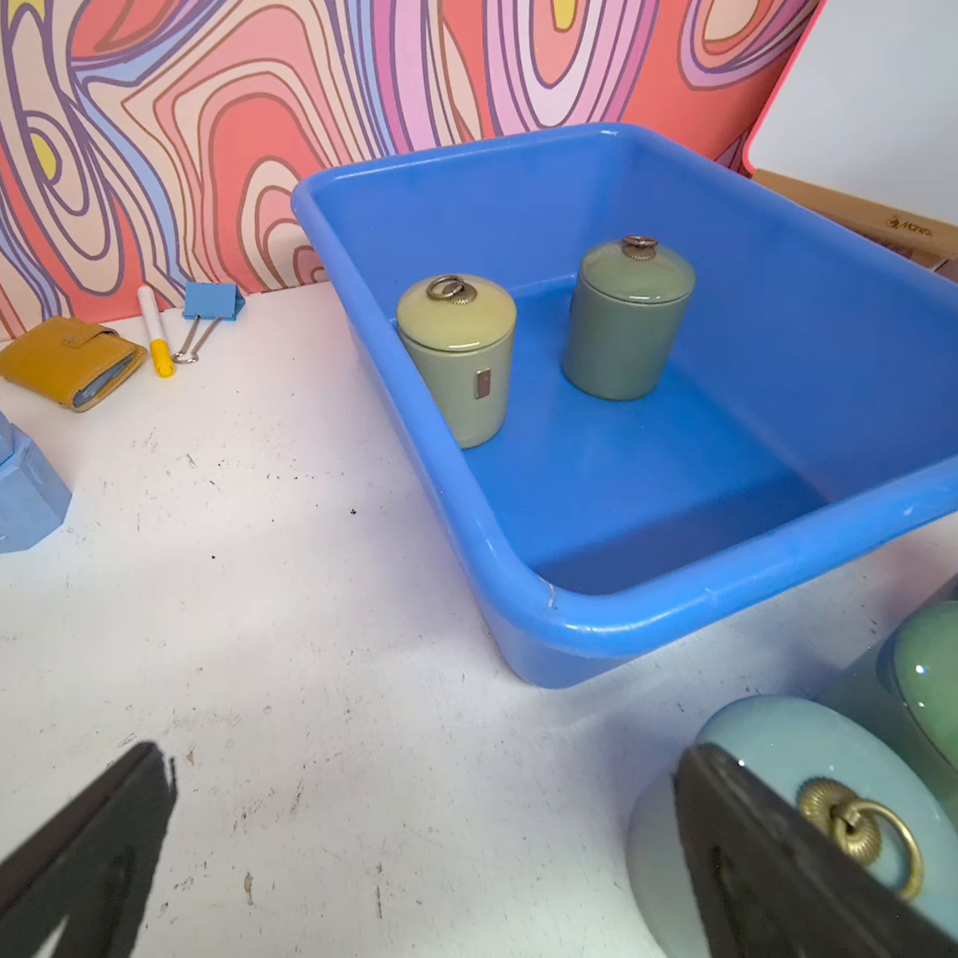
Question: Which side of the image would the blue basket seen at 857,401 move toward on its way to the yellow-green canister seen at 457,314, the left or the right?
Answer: Left.

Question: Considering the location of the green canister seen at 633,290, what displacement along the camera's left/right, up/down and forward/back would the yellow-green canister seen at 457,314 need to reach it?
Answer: Right: 4.8 inches, then up: 0.9 inches, then forward: 1.2 inches.

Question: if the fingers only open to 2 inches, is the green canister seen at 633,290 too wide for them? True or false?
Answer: True.

